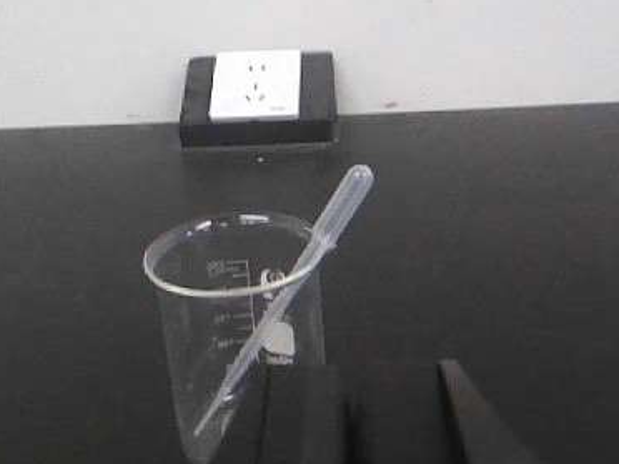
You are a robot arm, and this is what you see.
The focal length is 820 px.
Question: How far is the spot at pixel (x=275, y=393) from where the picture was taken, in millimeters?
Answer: 106 millimeters.

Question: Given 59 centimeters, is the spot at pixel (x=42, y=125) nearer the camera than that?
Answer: No.

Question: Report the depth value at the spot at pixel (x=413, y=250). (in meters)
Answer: 0.557 meters.

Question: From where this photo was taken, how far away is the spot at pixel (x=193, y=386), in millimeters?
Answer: 348 millimeters.

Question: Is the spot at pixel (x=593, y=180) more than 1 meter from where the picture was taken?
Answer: No.

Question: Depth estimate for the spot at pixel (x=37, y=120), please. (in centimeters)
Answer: 89.2 centimeters.

